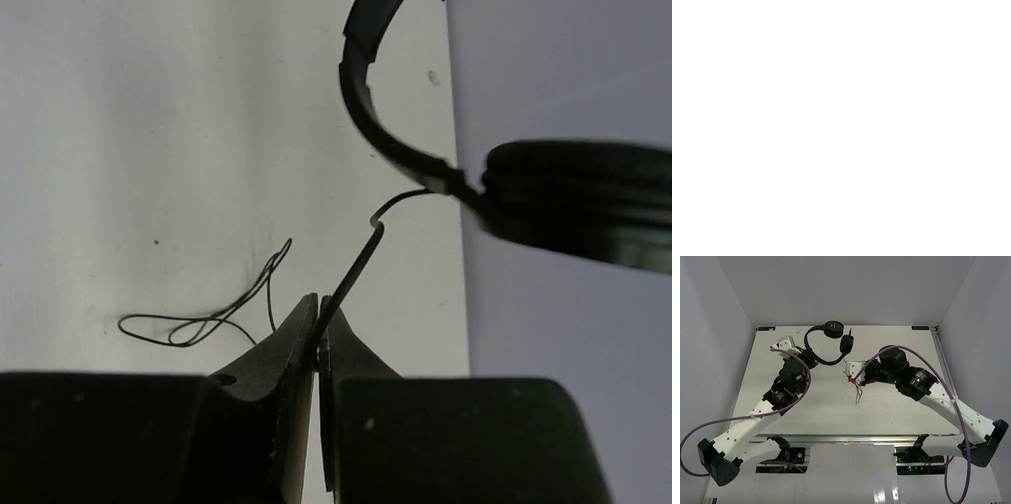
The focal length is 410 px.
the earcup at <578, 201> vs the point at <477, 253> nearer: the earcup at <578, 201>
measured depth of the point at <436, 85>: 704 millimeters
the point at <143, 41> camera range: 406 millimeters
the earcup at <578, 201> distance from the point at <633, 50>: 581 millimeters
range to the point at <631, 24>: 531 millimeters
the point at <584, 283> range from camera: 578 millimeters
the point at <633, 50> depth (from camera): 530 millimeters
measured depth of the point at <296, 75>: 521 millimeters
